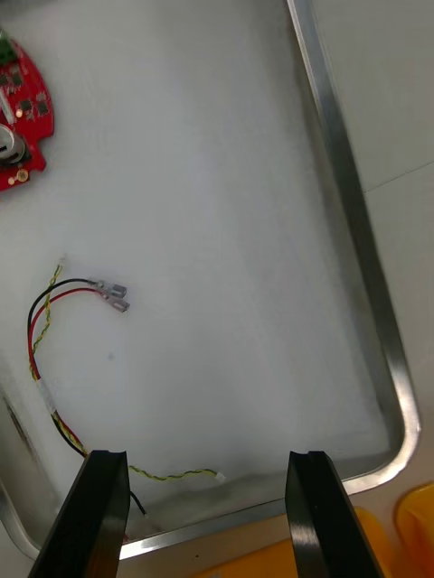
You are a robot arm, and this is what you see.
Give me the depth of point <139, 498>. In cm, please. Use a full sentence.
Along the camera's viewing axis, point <139, 498> is 24.0 cm out.

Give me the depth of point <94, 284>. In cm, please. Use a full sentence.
Along the camera's viewing axis, point <94, 284> is 21.7 cm out.

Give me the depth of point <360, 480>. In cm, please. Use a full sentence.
Along the camera's viewing axis, point <360, 480> is 21.3 cm out.

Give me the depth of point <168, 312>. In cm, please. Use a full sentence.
Along the camera's viewing axis, point <168, 312> is 22.1 cm out.

